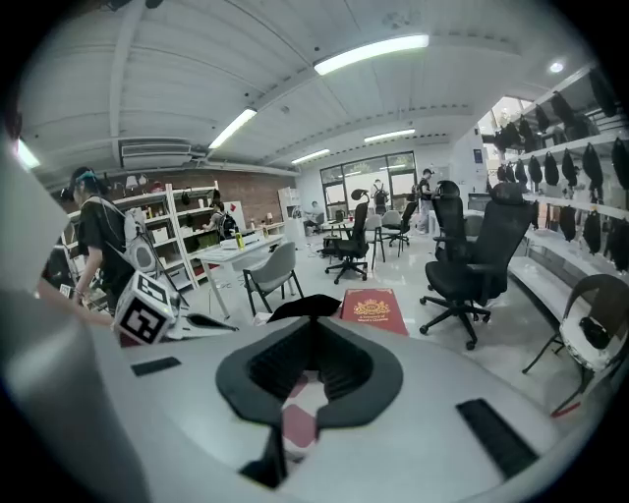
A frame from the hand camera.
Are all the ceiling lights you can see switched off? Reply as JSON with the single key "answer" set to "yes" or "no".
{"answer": "no"}
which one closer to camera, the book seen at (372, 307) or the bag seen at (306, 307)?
book
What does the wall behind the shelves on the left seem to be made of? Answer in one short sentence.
It seems to be made of brick.
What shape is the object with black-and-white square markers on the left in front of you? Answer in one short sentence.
It is shaped like a cube.
